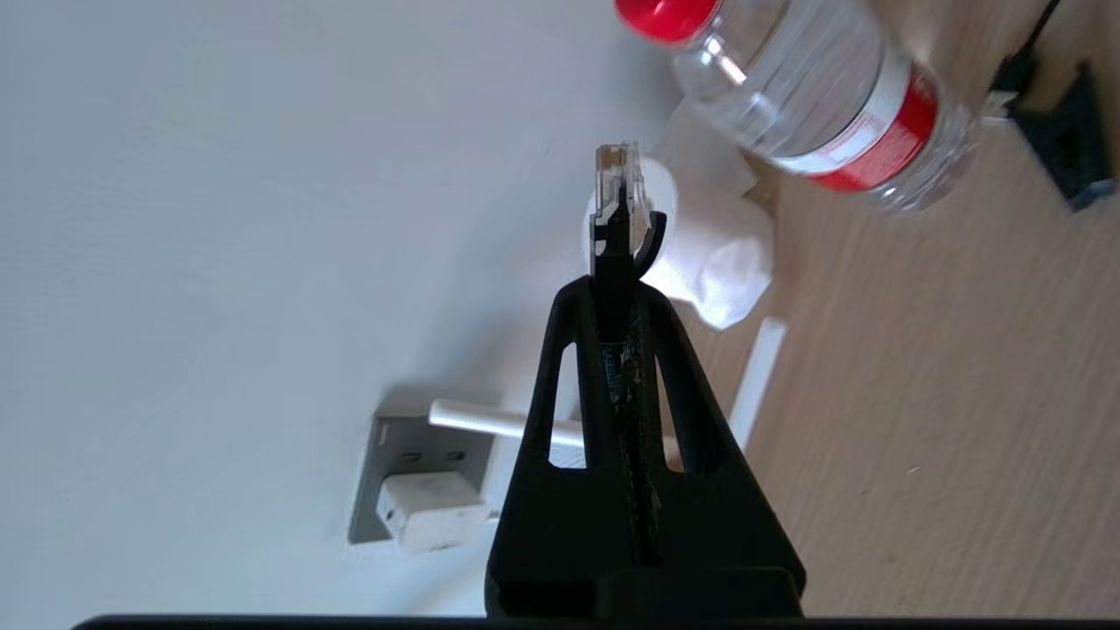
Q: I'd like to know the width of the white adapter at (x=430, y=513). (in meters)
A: around 0.052 m
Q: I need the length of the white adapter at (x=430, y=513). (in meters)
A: around 0.075 m
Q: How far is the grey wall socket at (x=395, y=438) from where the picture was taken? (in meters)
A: around 0.384 m
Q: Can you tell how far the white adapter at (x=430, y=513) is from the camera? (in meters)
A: around 0.361 m
